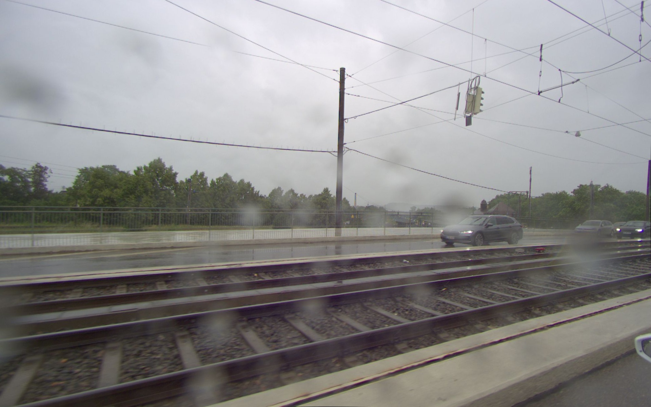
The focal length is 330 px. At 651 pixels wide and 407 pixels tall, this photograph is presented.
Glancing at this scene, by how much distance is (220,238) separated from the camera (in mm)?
15057

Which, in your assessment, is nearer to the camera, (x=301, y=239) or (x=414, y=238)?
(x=301, y=239)

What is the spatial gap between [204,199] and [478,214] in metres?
53.5

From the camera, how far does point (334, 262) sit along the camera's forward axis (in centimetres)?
879

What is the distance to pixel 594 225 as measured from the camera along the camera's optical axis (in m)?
29.4

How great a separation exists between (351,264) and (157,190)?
55881 mm

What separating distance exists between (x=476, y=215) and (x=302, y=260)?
27116 millimetres

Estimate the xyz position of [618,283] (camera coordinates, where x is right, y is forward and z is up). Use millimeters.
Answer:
(5823, 6691, -1489)

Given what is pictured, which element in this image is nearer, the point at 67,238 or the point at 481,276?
the point at 481,276

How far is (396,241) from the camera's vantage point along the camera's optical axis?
20.2 meters

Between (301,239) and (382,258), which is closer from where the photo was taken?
(382,258)

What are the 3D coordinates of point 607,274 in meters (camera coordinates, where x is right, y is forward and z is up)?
(6.56, 7.83, -1.54)

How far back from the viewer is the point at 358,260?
29.9 ft

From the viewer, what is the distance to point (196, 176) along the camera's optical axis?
221 ft

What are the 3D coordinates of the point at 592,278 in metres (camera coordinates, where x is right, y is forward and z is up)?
(5.81, 7.33, -1.54)

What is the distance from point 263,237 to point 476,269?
10.5m

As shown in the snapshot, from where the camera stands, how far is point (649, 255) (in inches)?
459

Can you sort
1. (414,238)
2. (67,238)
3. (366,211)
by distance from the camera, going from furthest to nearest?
(366,211)
(414,238)
(67,238)

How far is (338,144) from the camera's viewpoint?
24.3 metres

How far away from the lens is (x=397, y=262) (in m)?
9.15

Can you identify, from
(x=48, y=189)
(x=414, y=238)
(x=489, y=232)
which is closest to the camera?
(x=489, y=232)

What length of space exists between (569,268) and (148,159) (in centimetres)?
6122

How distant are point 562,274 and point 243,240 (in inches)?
480
